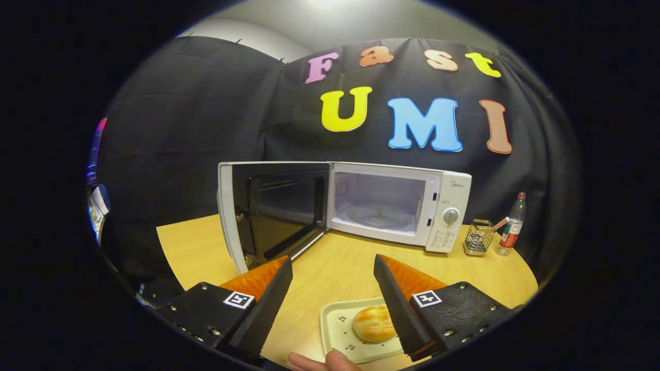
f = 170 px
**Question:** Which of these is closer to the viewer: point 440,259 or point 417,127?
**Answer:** Point 440,259.

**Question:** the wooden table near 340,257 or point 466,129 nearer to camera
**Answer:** The wooden table near 340,257.

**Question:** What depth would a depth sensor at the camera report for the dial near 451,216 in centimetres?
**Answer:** 32.1 centimeters.

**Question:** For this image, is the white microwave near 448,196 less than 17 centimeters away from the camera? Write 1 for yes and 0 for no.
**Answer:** 0

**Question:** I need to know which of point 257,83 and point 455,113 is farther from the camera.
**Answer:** Point 257,83.

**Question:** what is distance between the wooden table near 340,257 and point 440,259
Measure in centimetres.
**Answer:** 25.6 centimeters.

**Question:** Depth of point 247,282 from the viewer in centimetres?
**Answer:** 8.6 centimeters.

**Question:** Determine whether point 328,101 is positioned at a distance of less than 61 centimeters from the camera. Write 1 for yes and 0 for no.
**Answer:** 0

